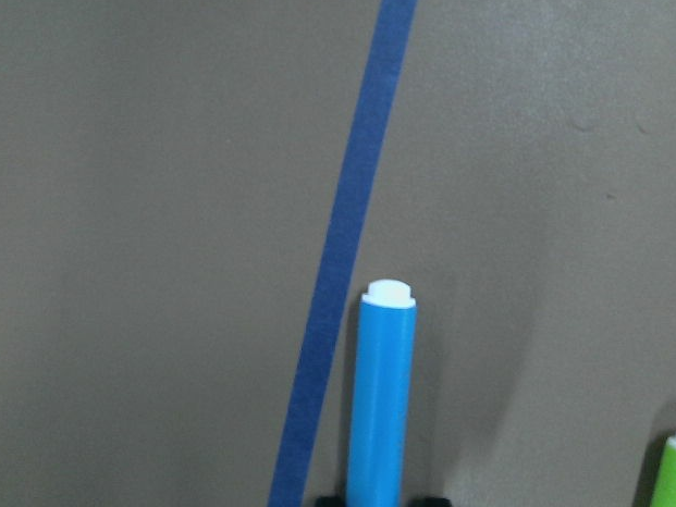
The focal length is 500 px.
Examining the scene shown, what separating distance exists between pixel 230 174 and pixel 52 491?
0.367 ft

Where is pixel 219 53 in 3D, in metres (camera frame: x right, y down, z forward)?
(-0.035, -0.059, 0.148)

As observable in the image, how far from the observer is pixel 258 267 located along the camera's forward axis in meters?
0.151

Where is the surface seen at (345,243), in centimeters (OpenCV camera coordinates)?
(0.2, -0.3, 15.0)

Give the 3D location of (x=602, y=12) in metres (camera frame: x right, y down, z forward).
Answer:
(0.078, -0.071, 0.147)

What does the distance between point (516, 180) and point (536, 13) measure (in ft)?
0.161

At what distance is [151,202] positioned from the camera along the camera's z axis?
5.92 inches

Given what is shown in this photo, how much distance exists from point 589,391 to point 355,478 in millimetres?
75

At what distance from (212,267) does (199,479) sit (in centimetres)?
6.5

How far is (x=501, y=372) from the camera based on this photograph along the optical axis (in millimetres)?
152

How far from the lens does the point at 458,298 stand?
151 mm

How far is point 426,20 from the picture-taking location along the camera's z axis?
147 millimetres

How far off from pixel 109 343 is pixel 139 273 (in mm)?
23

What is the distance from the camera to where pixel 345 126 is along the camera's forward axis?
0.488ft

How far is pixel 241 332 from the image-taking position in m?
0.152

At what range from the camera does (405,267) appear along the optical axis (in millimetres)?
151

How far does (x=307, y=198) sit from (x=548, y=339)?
84 mm

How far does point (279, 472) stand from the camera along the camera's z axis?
0.504ft
